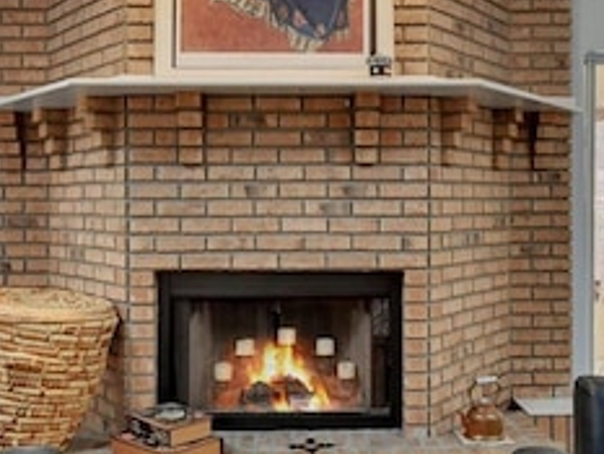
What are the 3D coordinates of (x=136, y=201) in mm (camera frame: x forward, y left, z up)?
(3568, 648, 94)

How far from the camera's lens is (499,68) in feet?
13.2

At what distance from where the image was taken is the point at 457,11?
370cm

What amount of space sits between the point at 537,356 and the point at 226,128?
178 cm

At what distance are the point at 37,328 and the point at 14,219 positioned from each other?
3.63ft

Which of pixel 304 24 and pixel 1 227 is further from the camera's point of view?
pixel 1 227

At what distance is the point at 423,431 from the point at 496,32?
70.1 inches

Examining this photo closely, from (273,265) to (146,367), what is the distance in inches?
25.1

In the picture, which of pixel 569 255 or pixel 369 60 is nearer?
pixel 369 60

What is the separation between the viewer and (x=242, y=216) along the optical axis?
3.55 meters

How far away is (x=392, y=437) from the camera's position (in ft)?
11.3

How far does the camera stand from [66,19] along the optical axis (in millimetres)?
3986

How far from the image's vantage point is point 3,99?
12.3 feet

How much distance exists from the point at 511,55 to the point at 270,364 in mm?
1778

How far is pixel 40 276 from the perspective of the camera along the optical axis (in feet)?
13.6

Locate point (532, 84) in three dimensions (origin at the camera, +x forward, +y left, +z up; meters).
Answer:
(4.15, -1.06, 0.64)

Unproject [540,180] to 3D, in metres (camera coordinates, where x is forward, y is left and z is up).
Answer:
(4.14, -1.10, 0.21)

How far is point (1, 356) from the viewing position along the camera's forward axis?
3228 millimetres

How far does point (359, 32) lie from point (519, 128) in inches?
39.5

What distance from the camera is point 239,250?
11.6 feet

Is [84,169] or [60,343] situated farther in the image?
[84,169]
